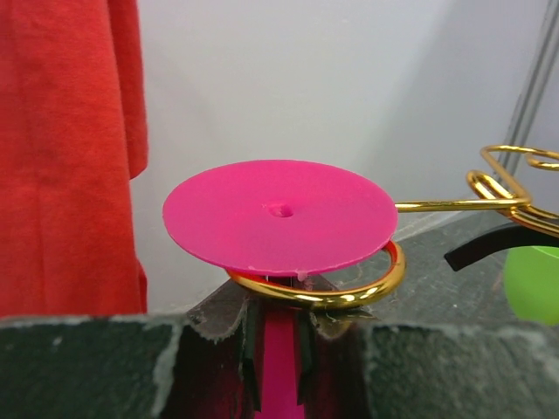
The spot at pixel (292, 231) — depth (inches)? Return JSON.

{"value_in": 3.9}

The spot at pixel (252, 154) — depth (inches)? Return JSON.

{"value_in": 16.2}

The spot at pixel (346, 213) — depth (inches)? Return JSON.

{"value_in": 4.2}

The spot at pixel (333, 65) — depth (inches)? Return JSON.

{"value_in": 16.5}

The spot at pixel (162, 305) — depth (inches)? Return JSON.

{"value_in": 17.2}

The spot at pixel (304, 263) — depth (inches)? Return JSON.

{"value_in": 3.4}

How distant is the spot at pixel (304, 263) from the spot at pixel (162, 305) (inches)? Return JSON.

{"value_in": 15.8}

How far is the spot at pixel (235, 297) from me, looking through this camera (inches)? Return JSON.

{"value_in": 3.6}

